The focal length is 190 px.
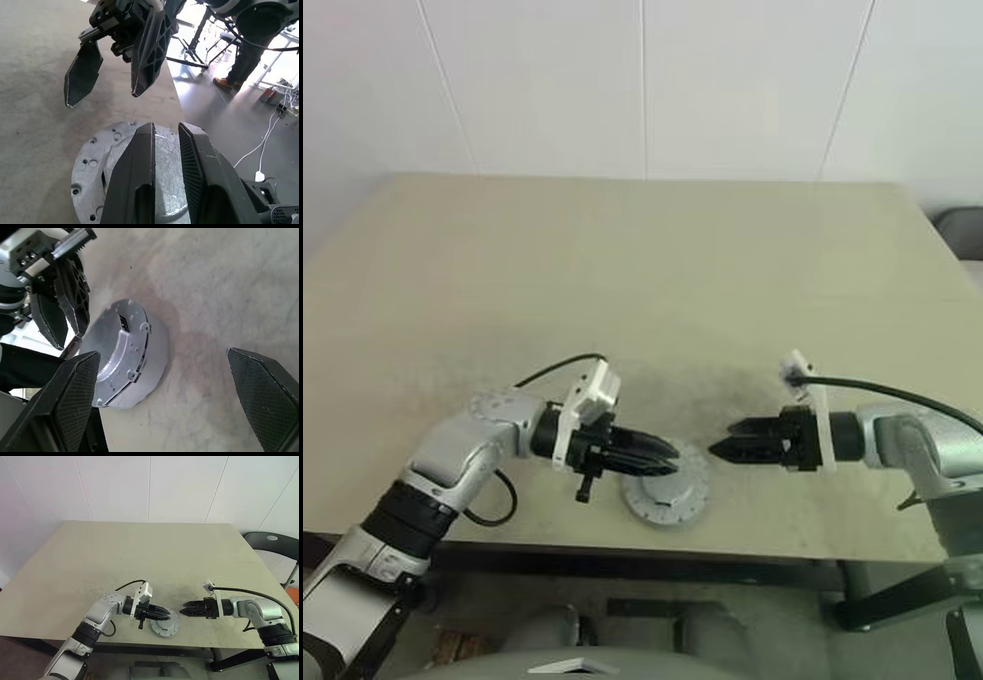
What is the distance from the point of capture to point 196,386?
12.7cm

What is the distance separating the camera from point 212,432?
11.0 centimetres

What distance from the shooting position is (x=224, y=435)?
105 millimetres

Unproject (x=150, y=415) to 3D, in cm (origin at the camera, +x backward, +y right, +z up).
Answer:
(-15.0, 0.2, -6.2)

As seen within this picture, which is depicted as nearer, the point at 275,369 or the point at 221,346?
the point at 275,369

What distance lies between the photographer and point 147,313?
0.480ft

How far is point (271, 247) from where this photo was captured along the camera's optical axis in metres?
0.12

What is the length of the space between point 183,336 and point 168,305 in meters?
0.04

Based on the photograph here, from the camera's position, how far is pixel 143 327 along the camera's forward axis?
14.0cm

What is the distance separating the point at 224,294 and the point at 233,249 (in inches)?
1.51

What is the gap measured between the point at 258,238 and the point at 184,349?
94mm

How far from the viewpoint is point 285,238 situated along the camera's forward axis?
4.62 inches

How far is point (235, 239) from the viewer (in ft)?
0.46

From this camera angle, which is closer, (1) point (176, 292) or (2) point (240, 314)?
(2) point (240, 314)

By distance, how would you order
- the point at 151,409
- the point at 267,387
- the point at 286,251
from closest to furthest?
the point at 267,387 → the point at 286,251 → the point at 151,409

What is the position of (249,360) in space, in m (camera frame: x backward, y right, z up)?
(-0.079, 0.044, -0.009)

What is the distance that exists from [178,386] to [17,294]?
24.4 centimetres

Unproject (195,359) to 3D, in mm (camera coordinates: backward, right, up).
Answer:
(-134, 35, -14)

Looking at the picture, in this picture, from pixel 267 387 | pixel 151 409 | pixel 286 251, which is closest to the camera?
pixel 267 387

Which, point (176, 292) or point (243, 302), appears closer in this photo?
point (243, 302)

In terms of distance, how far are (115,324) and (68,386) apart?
93 millimetres

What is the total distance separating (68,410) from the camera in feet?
0.20

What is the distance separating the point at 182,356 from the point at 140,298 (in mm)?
94
